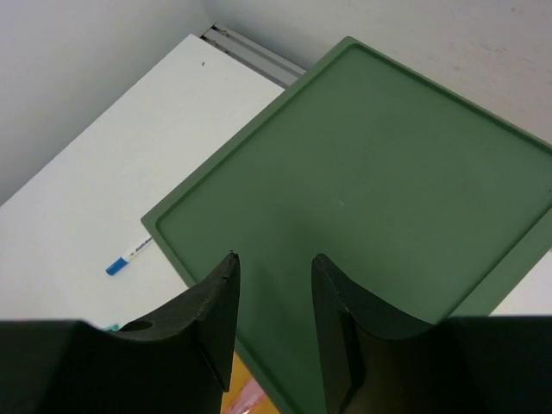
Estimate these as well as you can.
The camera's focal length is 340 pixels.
- What's the distance to the spot at (287, 365) from the camera position?
- Around 171 millimetres
- Seen from the camera, which is farther off, the spot at (262, 53) or the spot at (498, 84)?
- The spot at (262, 53)
- From where the camera is, is the spot at (207, 241) the more distant one compared to the spot at (375, 329)?
- Yes
- Say how far the spot at (287, 365) is from the spot at (207, 241).
- Around 86 millimetres
- Give the depth of the spot at (316, 102) relative to the camera.
- Around 230 millimetres
- Is the spot at (478, 168) in excess of 400 millimetres from the lens?
- No
- What's the spatial distance between the spot at (316, 102) and the spot at (478, 168)?
- Around 108 millimetres
- Next, the distance between the spot at (498, 84) and the spot at (375, 329).
- Around 377 millimetres
